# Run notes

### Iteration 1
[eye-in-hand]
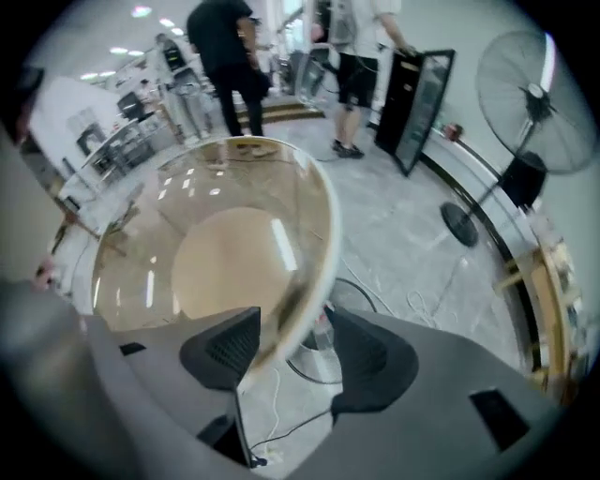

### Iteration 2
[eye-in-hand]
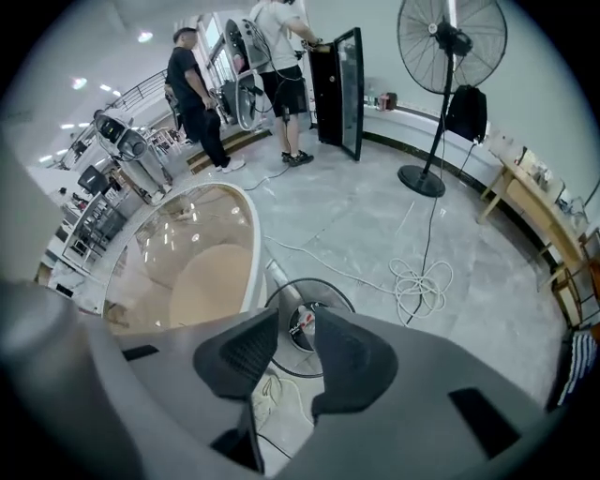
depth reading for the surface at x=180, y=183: 1.784 m
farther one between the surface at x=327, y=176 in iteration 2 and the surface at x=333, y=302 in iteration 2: the surface at x=327, y=176 in iteration 2
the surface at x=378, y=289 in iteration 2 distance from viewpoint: 0.537 m
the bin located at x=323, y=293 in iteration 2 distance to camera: 0.575 m
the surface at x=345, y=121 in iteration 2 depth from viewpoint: 1.043 m
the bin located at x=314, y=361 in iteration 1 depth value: 0.417 m
